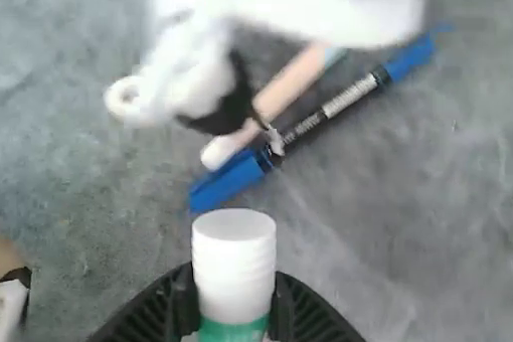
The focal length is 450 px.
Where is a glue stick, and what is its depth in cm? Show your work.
Pixel: (233, 239)
Edge pixels: (199, 329), (267, 329)
Size in the image = 267 − 199 = 68 px
Physical size ≈ 1.8 cm
Distance from the camera = focal length × physical size / size in the image = 450 × 1.8 / 68 = 11.9 cm
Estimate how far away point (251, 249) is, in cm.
11.4
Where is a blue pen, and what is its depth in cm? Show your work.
Pixel: (250, 164)
Edge pixels: (190, 206), (431, 36)
Size in the image = √((431 − 190)² + (206 − 36)²) = 295 px
Physical size ≈ 14.6 cm
Distance from the camera = focal length × physical size / size in the image = 450 × 14.6 / 295 = 22.3 cm
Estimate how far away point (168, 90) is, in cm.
23.1
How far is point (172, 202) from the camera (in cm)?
23.8
